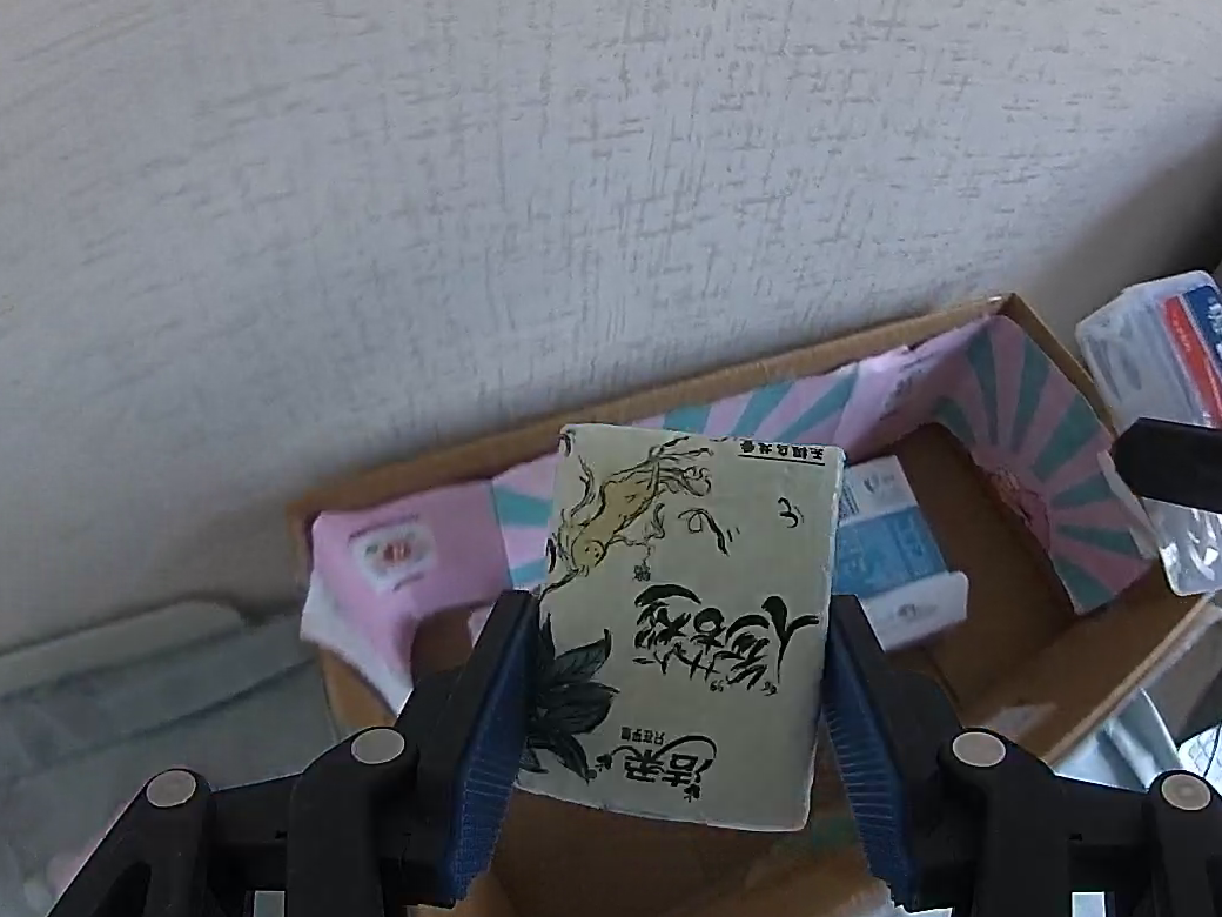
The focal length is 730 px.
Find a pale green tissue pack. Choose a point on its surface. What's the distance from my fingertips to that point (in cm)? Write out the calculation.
Where the fingertips would meet: at (682, 631), depth ≈ 13.1 cm
Pale green tissue pack: at (691, 627), depth ≈ 10.5 cm
Forward = object depth - fingertip depth = 10.5 - 13.1 = -2.6 cm
Right of the fingertips ≈ 0.1 cm
Down from the fingertips ≈ -0.7 cm
Total distance = √(forward² + right² + down²) = √((-2.6)² + 0.1² + (-0.7)²) = 2.7 cm
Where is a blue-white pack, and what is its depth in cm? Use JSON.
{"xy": [886, 556], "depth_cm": 31.4}
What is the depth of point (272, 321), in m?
0.180
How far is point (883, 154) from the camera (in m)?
0.234
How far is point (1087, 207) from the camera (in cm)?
31.6
